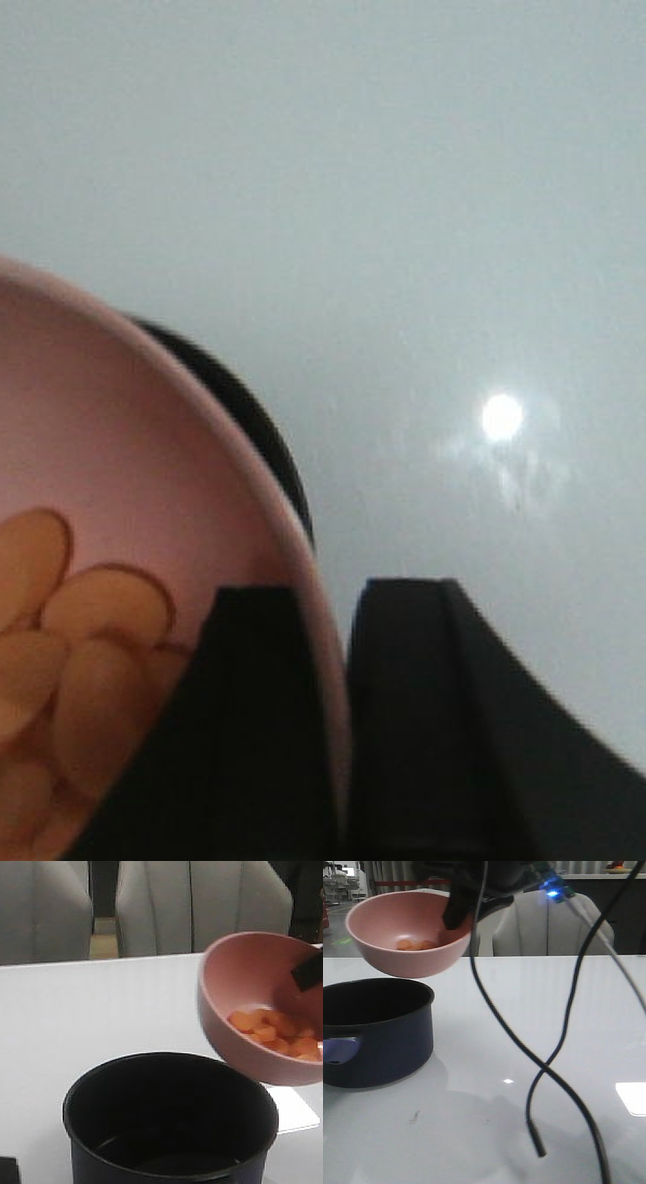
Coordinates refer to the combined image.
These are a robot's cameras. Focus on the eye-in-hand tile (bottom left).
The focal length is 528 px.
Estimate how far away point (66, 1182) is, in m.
0.463
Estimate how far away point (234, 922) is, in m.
1.422
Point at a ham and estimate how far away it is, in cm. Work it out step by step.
Position in the image: (277, 1033)
Opposite edges: (230, 1015), (318, 1046)
Span in pixels = sqrt((318 - 230)**2 + (1046 - 1015)**2) = 93 px
True span ~ 7.0 cm
Depth = focal length * true span / span in pixels = 528 * 7.0 / 93 = 39.7 cm
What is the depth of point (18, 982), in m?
0.834
